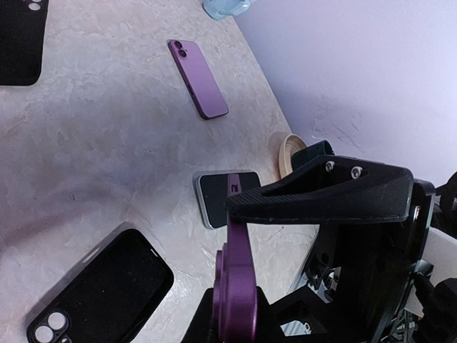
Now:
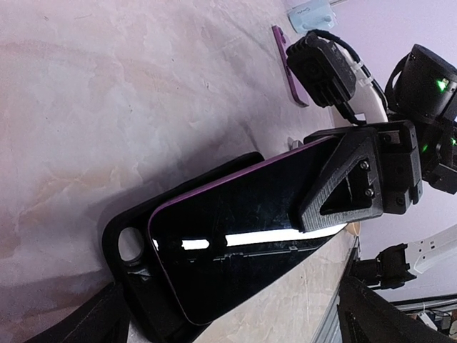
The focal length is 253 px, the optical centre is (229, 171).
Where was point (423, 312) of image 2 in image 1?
hidden
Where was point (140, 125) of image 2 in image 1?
[29, 271]
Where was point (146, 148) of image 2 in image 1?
[39, 283]
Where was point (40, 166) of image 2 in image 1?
out of view
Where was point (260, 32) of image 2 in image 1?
[144, 68]
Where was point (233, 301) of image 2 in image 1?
out of view
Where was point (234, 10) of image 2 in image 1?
[101, 69]
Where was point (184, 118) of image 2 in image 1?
[59, 243]
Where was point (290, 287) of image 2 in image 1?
hidden
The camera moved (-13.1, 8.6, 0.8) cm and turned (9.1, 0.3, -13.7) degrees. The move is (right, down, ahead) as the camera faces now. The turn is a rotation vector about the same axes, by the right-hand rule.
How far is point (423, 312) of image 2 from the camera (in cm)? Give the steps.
Match in image 1: hidden, so can't triangulate
Depth by eye ~ 54.0 cm
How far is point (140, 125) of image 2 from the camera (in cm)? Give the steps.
Match in image 1: (29, 271)
Lens distortion: too large to triangulate
Depth by eye ~ 12.7 cm
